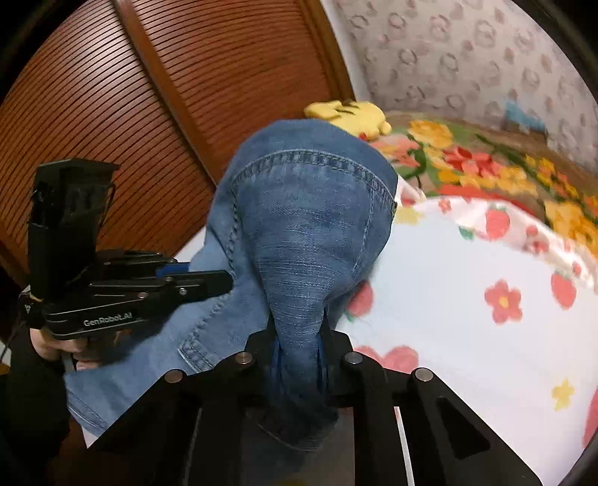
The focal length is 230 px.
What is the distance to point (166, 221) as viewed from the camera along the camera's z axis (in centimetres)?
66.3

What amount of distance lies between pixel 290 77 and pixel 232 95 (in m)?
0.264

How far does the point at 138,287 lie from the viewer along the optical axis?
0.136m

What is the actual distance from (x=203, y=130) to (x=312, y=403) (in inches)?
29.07

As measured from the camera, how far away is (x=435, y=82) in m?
1.048

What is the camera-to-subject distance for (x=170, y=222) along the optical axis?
2.220ft

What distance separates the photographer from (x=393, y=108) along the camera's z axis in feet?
4.828

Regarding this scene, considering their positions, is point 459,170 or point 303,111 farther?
point 303,111

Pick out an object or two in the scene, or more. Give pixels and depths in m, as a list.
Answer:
- slatted wooden wall (150, 111): 0.483 m
- pants (306, 225): 0.113 m
- floral blanket (467, 161): 0.566 m

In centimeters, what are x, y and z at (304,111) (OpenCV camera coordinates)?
(3.3, -58.1, 80.5)

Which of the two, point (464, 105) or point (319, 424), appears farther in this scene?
point (464, 105)

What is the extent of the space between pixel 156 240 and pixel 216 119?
435mm

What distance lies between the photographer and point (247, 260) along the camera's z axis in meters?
0.154

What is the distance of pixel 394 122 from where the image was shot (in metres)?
0.827

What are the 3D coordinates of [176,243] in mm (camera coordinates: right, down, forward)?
(-404, -41, 716)

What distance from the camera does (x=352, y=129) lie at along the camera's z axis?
71.4 cm

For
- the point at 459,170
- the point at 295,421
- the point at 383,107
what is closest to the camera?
the point at 295,421

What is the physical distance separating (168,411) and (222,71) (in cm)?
82.2
